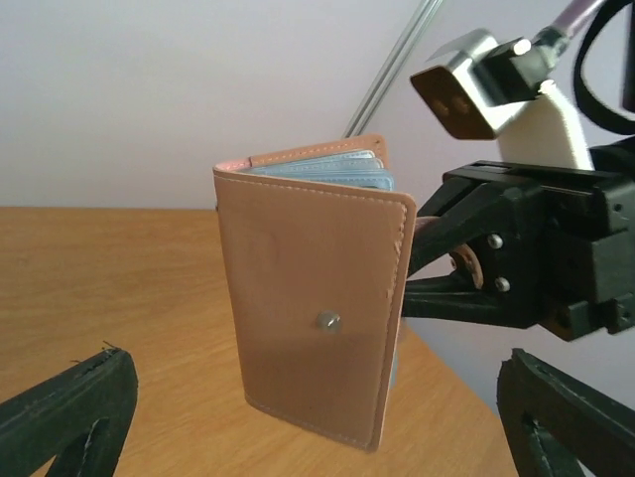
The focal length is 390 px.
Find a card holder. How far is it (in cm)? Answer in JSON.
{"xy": [316, 252], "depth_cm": 14.0}
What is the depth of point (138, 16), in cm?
48.3
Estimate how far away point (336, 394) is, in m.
0.155
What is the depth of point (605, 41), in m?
0.628
